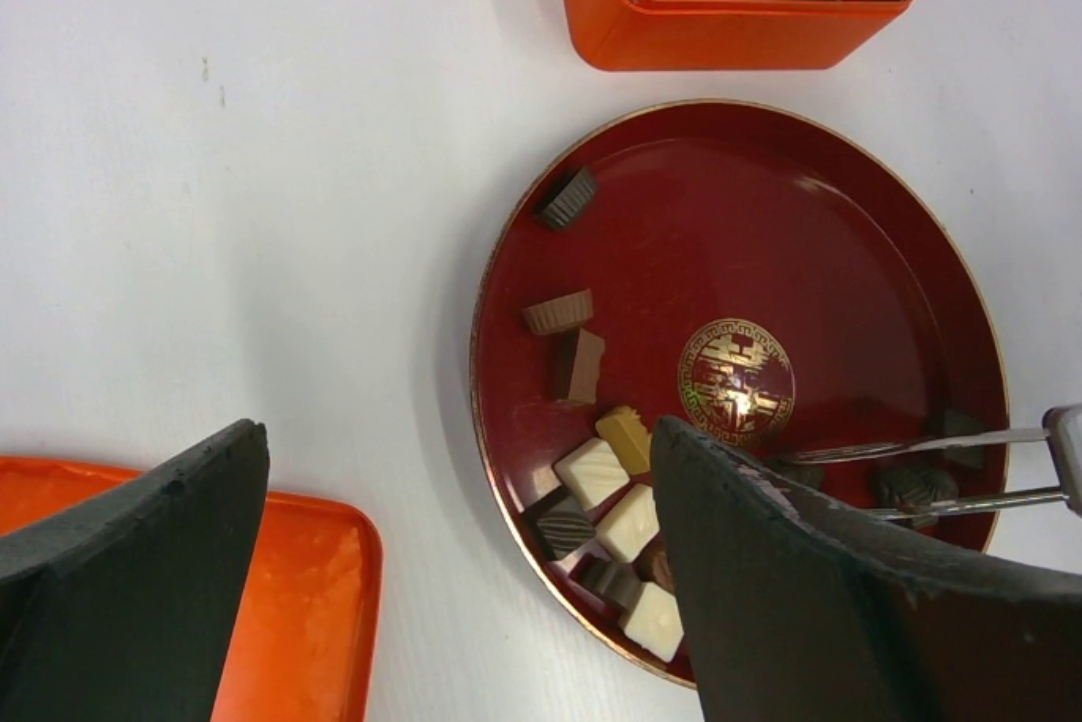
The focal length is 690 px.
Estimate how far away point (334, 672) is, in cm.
29.4
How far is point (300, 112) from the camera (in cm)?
34.0
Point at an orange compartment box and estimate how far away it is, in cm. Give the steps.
Location: (638, 30)
Edges: (567, 17), (894, 17)
Apparent size = 894 - 567 = 327 px
True size ≈ 17.9 cm
Depth = focal length · true size / apparent size = 690 · 17.9 / 327 = 37.8 cm
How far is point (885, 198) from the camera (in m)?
0.389
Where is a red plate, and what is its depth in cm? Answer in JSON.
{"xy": [768, 264], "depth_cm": 37.9}
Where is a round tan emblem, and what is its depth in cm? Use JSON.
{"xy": [736, 378], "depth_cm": 36.1}
